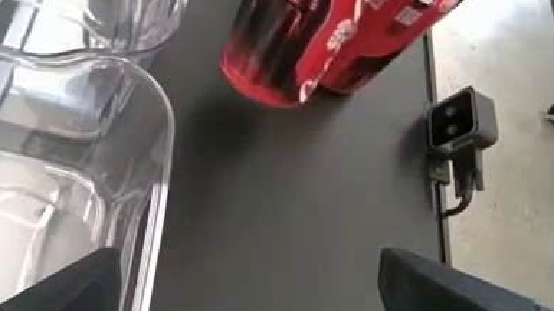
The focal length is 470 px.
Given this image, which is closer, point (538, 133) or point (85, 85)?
point (85, 85)

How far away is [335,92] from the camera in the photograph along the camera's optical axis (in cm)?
39.5

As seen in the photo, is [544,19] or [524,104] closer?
[524,104]

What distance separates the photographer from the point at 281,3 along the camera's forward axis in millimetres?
256

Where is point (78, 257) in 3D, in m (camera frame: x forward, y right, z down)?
(0.242, -0.110, 0.056)

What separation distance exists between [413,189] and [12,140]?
296 mm

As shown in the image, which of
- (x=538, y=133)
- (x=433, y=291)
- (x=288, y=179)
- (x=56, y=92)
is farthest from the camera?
(x=538, y=133)

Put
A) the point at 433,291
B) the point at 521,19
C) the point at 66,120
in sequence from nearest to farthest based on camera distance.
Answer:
the point at 433,291
the point at 66,120
the point at 521,19

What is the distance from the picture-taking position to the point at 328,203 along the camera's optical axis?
0.344m

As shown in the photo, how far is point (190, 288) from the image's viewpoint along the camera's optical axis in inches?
10.53

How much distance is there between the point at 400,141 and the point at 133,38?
0.230 m

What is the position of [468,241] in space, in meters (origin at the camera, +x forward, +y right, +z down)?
(1.476, 0.565, 0.260)

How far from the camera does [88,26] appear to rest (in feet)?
1.015

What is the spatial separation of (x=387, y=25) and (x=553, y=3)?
2471mm

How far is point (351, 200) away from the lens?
0.354 meters

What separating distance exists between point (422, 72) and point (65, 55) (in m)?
0.349

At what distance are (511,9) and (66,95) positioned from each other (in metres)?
2.354

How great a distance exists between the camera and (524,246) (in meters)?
1.583

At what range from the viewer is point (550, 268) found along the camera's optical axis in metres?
1.598

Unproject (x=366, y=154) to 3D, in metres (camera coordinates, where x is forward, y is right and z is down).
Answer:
(0.382, 0.068, 0.000)

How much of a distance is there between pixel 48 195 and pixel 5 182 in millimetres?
24

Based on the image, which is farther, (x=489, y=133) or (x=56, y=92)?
(x=489, y=133)

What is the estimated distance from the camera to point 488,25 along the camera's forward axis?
2073 millimetres
